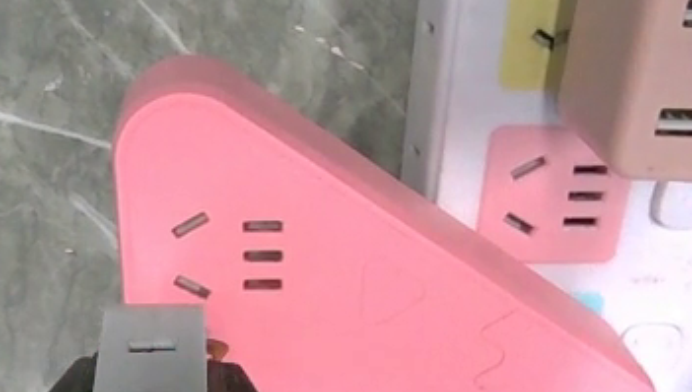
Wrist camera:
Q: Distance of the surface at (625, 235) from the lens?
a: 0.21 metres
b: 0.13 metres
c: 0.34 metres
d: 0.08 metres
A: a
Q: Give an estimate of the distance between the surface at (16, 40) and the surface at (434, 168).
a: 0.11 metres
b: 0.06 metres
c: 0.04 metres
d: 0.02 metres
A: a
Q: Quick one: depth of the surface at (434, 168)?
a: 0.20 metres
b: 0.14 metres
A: a
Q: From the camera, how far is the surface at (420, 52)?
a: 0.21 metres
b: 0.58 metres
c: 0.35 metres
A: a
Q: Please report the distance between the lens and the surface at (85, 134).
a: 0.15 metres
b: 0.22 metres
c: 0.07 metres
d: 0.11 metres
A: b
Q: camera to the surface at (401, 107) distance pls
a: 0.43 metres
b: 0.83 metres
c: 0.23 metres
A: c
